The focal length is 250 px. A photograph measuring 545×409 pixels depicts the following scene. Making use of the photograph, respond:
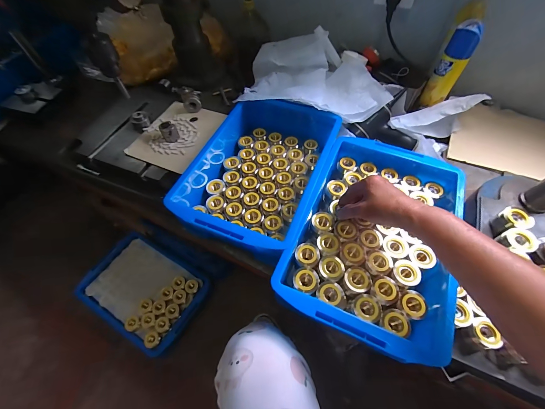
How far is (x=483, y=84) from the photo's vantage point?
24.77 inches

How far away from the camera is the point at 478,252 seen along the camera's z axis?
0.875 feet

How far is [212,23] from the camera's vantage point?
721mm

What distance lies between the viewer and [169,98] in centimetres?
66.0

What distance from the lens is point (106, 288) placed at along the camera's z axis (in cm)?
78.5

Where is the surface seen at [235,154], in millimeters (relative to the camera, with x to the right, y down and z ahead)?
(-89, -122, 614)

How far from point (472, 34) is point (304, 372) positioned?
0.665 meters

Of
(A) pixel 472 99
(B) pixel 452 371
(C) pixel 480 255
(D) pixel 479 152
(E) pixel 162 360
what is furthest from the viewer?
(E) pixel 162 360

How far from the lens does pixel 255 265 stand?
1.603ft

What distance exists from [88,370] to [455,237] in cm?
102.5

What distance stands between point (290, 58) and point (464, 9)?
37.0cm

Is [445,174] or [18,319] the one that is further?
[18,319]

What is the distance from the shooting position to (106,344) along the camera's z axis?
2.615 ft

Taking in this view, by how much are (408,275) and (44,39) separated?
1047mm

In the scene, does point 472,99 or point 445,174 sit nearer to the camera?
point 445,174

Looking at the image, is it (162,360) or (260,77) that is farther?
(162,360)

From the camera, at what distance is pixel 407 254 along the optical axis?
411 mm

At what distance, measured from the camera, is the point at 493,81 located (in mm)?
621

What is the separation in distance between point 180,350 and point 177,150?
0.623 meters

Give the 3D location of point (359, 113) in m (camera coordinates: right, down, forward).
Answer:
(0.202, -0.211, 0.583)

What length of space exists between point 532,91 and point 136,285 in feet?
3.894

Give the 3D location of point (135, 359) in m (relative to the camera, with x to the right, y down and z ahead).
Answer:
(-0.416, 0.473, 0.768)

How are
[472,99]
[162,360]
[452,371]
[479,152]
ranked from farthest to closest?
[162,360] → [479,152] → [472,99] → [452,371]
